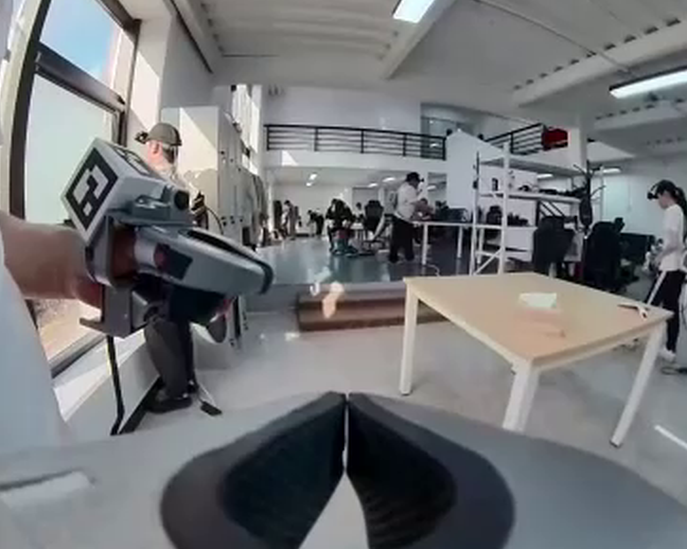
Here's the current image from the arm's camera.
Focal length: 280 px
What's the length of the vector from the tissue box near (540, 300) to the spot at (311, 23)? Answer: 9.2 feet
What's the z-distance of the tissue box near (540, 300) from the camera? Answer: 2.8 feet
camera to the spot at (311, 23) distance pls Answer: 6.6 feet
